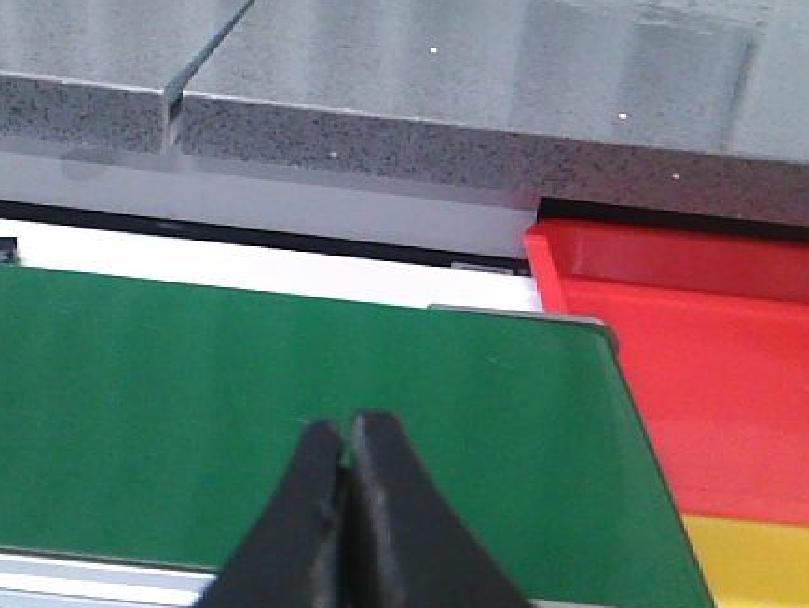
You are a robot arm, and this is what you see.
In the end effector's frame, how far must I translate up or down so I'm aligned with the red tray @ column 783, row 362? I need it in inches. The gripper's vertical error to the red tray @ column 783, row 362, expressed in its own frame, is 6 in down.
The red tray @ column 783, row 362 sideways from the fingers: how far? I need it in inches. 9 in right to line up with the red tray @ column 783, row 362.
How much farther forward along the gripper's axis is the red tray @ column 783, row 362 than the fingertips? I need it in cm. About 34 cm, forward only.
